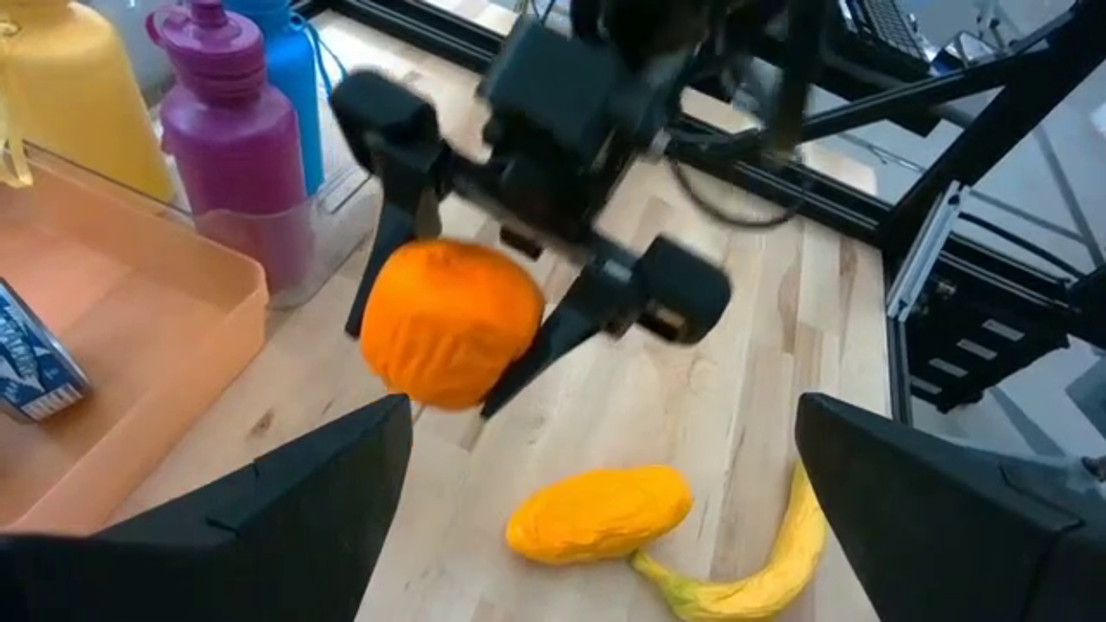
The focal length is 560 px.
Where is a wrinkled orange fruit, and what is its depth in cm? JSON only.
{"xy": [455, 304], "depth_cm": 20.5}
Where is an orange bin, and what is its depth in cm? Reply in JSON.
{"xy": [147, 299], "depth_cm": 38.7}
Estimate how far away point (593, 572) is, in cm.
35.1
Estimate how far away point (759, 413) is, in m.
0.46
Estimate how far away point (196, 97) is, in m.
0.30
